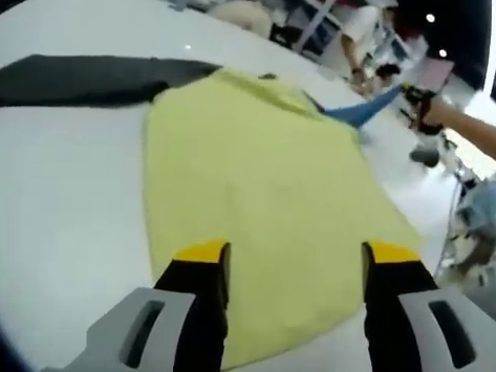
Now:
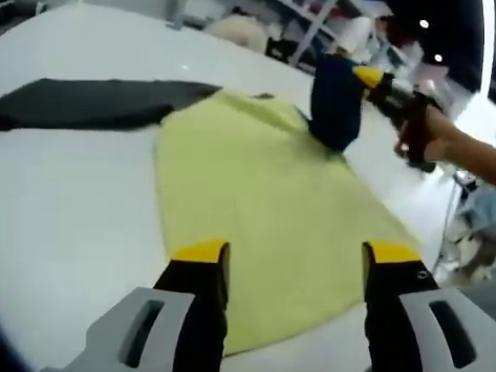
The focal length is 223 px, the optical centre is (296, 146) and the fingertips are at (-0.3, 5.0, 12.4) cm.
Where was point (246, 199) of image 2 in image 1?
[246, 187]
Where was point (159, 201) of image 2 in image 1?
[145, 184]
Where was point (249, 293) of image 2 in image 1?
[248, 295]
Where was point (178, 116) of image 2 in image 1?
[173, 94]
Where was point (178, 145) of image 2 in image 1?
[172, 124]
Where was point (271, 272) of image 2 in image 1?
[273, 273]
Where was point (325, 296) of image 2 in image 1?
[325, 297]
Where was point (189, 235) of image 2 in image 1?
[179, 226]
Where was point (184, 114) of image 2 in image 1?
[180, 92]
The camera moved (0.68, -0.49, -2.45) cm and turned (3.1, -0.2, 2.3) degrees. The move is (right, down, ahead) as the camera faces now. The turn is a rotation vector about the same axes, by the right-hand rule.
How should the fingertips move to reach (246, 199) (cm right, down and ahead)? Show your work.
In image 1: (246, 187)
Lens distortion: small
Without the rotation = (246, 187) rotated by (-3.1, 0.2, -2.3) degrees = (248, 202)
Parallax in y = 202 - 199 = 3 px, too small to triangulate
Depth by eye: about 22.9 cm
Right of the camera: about -5.3 cm
Down from the camera: about 5.6 cm
Offset = (right, down, depth) - fingertips = (-5.3, 5.6, 22.9) - (-0.3, 5.0, 12.4) = (-5.0, 0.6, 10.5) cm
Would the fingertips close on that exact spot? no
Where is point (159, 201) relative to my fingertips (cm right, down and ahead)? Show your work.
In image 1: (145, 184)
Lens distortion: too large to triangulate
Depth by eye: about 16.4 cm
Right of the camera: about -11.9 cm
Down from the camera: about 4.8 cm
Offset = (right, down, depth) - fingertips = (-11.9, 4.8, 16.4) - (-0.3, 5.0, 12.4) = (-11.6, -0.2, 4.0) cm
Would the fingertips close on that exact spot? no
